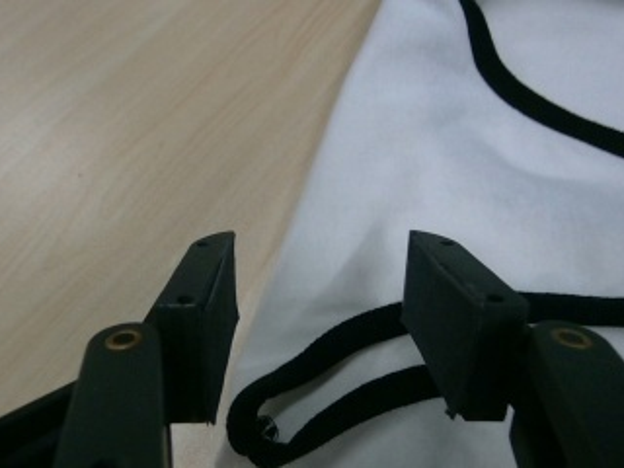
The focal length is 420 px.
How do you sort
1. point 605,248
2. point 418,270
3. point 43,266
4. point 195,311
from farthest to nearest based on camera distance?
point 43,266 → point 605,248 → point 418,270 → point 195,311

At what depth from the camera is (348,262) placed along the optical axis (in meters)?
0.134

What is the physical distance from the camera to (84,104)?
17.5 centimetres

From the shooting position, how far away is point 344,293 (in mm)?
130

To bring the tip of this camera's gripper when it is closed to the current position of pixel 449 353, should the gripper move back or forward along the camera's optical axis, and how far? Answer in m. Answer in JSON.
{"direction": "back", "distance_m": 0.036}

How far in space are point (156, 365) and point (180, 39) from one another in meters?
0.167

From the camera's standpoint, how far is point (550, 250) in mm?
127

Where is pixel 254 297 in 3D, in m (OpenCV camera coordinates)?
(-0.018, 0.020, 0.132)

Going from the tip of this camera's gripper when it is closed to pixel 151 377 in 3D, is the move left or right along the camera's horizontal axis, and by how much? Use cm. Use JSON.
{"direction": "left", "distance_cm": 2.6}

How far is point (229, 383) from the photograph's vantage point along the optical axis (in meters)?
0.123

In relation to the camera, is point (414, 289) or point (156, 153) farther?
point (156, 153)

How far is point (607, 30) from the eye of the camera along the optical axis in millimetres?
159

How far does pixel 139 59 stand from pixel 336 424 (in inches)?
6.60

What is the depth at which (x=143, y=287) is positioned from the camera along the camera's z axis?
0.451ft

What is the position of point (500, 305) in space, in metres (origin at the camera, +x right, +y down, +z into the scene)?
(0.030, 0.011, 0.069)

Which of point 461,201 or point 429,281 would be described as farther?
point 461,201

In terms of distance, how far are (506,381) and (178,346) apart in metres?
0.055

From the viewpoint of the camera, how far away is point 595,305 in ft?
0.390

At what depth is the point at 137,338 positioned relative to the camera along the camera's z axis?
65mm

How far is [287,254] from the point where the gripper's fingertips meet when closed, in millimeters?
27

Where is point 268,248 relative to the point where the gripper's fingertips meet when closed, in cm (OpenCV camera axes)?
(-1.8, -0.2, 2.6)

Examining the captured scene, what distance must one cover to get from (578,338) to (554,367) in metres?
0.011

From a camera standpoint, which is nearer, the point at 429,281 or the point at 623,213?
the point at 429,281

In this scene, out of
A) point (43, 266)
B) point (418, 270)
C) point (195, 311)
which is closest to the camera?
point (195, 311)

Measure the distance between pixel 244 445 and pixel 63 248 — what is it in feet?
0.311

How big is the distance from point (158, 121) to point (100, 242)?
0.177 feet

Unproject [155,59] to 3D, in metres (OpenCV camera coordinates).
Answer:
(-0.069, -0.077, 0.181)
